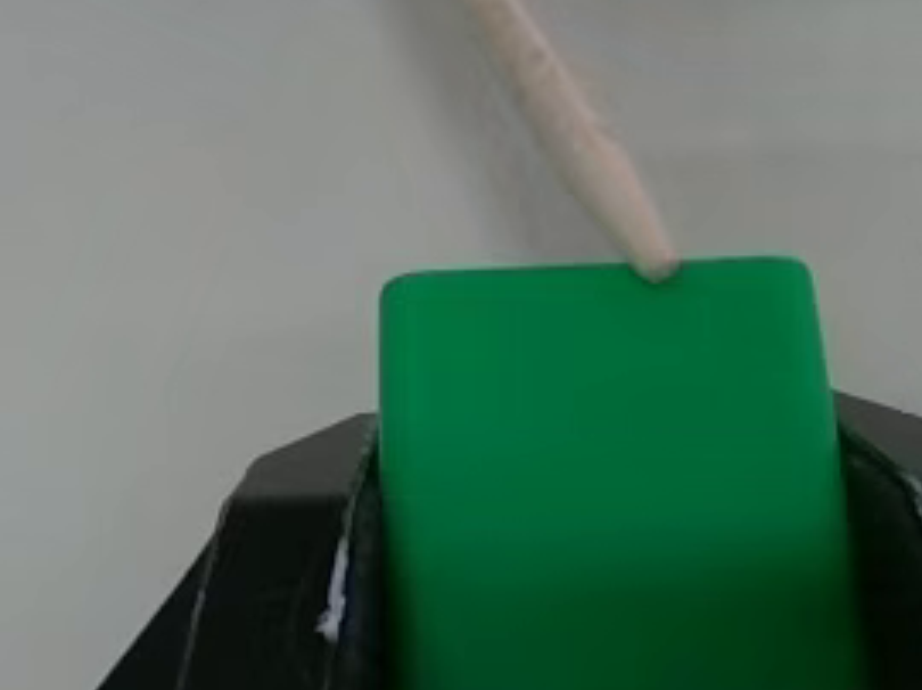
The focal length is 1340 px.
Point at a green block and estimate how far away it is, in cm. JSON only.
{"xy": [612, 479], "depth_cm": 7.8}
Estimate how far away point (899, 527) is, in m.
0.071
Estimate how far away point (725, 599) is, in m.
0.075
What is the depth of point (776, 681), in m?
0.073
